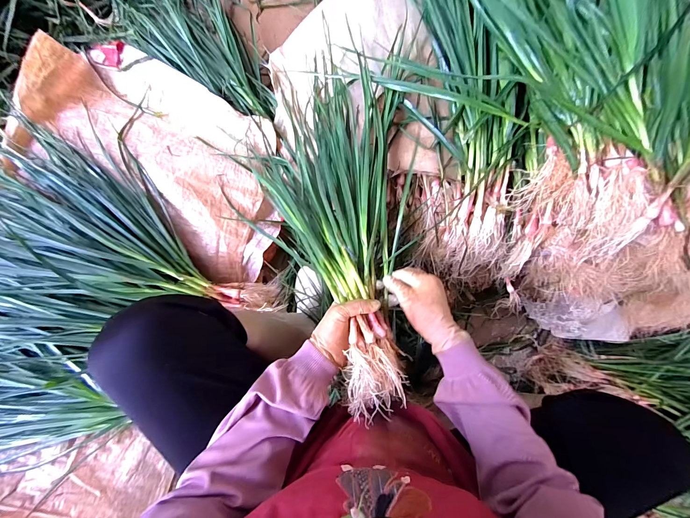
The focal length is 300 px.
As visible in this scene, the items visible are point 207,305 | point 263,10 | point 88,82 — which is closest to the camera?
point 207,305

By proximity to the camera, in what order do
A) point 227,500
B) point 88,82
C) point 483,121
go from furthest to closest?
point 88,82, point 483,121, point 227,500

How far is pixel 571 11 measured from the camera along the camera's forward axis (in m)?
0.41

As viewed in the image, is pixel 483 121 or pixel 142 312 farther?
pixel 483 121

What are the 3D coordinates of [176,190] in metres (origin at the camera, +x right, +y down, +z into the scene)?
(-0.370, -0.150, 0.654)

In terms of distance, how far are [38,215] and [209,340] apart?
55.2 centimetres

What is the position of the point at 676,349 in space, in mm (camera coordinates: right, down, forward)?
(787, 216, 706)

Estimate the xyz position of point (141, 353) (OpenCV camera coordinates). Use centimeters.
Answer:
(-21.3, 9.9, 31.2)

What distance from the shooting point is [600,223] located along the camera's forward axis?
0.42 metres

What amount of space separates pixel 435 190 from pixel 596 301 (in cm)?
36.8

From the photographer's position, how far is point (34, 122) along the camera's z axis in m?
0.64

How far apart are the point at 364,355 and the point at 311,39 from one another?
2.155 feet

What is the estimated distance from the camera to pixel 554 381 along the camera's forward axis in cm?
75.3

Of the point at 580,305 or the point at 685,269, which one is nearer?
the point at 685,269

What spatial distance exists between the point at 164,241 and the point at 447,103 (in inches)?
24.43

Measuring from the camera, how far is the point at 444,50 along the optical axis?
1.657 feet

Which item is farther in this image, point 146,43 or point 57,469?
point 146,43

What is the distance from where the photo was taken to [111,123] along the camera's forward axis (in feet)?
2.22

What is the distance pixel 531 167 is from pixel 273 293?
23.20 inches

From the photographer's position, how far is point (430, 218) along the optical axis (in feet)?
1.81

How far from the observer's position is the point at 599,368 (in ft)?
2.44

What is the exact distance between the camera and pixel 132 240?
602 millimetres

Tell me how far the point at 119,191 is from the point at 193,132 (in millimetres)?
211
